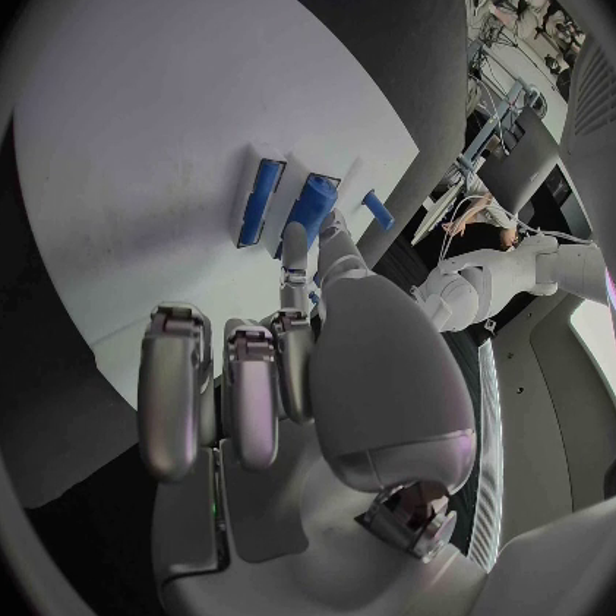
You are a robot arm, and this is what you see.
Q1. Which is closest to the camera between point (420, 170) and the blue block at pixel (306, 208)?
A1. blue block at pixel (306, 208)

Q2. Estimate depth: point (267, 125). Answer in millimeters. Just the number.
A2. 90

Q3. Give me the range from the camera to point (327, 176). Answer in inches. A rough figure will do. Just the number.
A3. 5

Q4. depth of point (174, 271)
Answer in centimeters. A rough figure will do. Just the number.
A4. 12

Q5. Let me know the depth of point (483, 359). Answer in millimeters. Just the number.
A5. 2111

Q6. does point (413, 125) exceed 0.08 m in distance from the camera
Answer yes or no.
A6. Yes.

